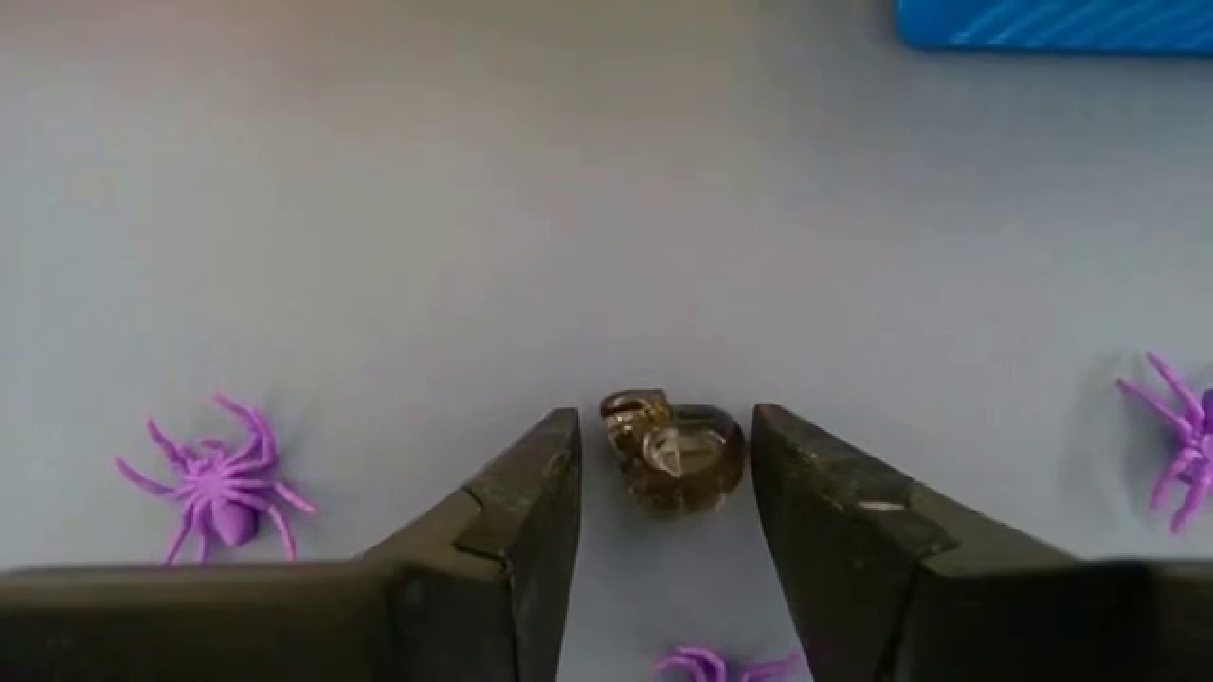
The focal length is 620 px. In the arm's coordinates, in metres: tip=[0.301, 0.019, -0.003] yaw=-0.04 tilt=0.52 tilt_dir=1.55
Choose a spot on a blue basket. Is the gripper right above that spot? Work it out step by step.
Blue basket: at (1168, 35)
Going straight down, the gripper lands at: (662, 446)
Offset right in the picture ≈ 0.088 m
Offset up in the picture ≈ 0.072 m
Picture right, in the arm's axes = (cos(yaw), sin(yaw)) = (cos(-0.04), sin(-0.04)) = (0.999, -0.040)
Picture up, in the arm's axes = (-sin(yaw), cos(yaw)) = (0.040, 0.999)
Move = offset right * picture right + offset up * picture up = 0.088 * (0.999, -0.040) + 0.072 * (0.040, 0.999) = (0.091, 0.068) m
Target = tip + move = (0.301, 0.019) + (0.091, 0.068) = (0.392, 0.087) m
Length of the move = sqrt(0.091^2 + 0.068^2) = 0.114 m
Lined up (within 0.02 m)? 0.114 >= 0.02, so no
